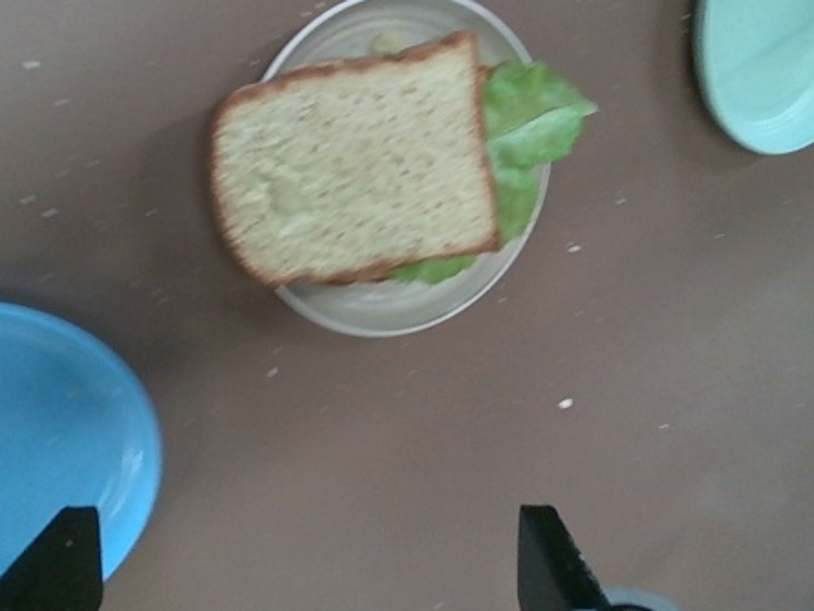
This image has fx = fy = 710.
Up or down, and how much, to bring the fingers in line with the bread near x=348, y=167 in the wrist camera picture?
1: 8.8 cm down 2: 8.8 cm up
2
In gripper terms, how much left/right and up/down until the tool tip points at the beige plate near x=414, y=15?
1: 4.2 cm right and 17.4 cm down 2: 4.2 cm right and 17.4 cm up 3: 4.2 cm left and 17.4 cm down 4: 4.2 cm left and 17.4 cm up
2
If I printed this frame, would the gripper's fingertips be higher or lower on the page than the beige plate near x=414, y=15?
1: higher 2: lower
2
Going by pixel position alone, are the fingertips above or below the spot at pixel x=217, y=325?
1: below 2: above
1
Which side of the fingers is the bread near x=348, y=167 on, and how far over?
0.5 cm right.
